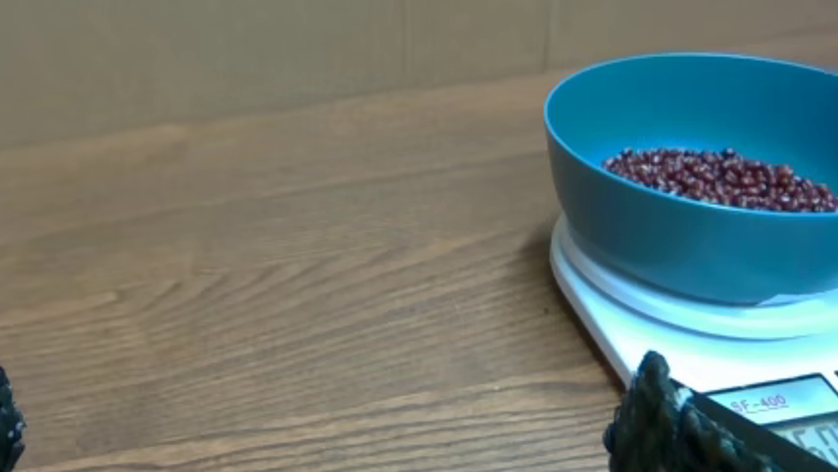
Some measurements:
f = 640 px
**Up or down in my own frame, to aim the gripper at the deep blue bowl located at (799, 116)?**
Down.

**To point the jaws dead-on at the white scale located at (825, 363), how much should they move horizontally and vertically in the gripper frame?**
Right 21.5 cm; down 11.9 cm.

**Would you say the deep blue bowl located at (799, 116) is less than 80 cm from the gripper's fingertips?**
Yes.

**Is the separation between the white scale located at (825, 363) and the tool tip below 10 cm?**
No.

